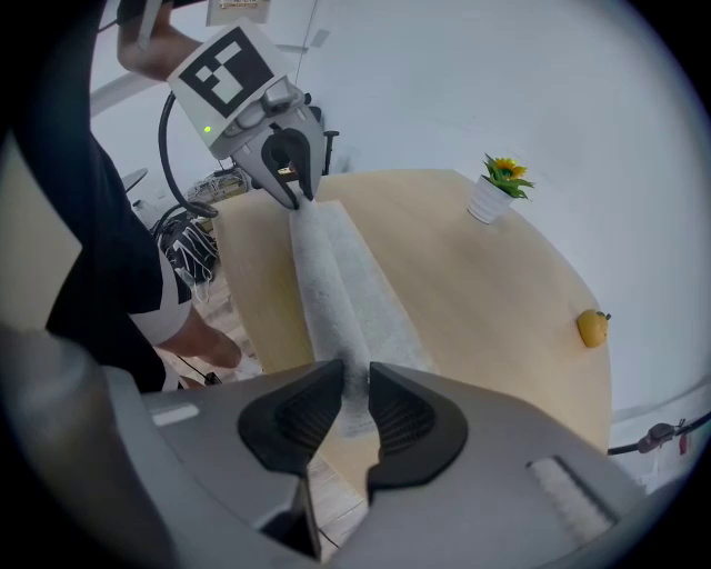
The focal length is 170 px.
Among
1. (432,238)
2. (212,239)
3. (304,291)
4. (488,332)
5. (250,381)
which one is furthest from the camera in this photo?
(212,239)

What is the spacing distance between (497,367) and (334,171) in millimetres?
1906

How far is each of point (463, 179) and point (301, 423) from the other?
0.950 metres

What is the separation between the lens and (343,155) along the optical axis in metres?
1.339

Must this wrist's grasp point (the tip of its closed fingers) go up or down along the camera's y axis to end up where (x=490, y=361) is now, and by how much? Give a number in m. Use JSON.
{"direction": "down", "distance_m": 0.043}

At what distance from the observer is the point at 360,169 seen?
1.272 metres

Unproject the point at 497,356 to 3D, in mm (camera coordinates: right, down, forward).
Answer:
(172, 94, 161)

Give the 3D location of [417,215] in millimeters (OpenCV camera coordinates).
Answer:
(120, -132, 314)

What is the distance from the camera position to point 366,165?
1.200m

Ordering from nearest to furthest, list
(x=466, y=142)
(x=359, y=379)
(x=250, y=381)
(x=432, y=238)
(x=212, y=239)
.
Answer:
(x=250, y=381) → (x=359, y=379) → (x=432, y=238) → (x=466, y=142) → (x=212, y=239)

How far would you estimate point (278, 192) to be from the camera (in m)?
0.172

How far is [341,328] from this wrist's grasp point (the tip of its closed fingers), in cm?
2.8

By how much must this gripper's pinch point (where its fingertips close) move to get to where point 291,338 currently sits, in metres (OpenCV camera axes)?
(-0.054, 0.000, 0.037)

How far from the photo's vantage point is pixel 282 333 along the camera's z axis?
0.472ft

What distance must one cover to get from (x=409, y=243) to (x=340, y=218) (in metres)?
0.115

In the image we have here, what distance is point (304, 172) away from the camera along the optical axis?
176 mm

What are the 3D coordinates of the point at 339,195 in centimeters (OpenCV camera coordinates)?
(-3.6, -16.9, 30.8)

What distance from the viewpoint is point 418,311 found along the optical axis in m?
0.180

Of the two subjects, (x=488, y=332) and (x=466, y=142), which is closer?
(x=488, y=332)

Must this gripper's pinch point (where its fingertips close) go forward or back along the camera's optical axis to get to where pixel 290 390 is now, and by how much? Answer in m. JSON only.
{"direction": "back", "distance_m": 0.046}

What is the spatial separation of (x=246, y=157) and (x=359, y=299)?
0.188m

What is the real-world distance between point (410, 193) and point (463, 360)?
37.4 centimetres

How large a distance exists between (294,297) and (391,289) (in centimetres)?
10.7

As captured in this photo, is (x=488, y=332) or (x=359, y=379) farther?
(x=488, y=332)

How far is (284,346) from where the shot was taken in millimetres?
138

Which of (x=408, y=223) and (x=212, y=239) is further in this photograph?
(x=212, y=239)

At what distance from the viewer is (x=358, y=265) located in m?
0.203
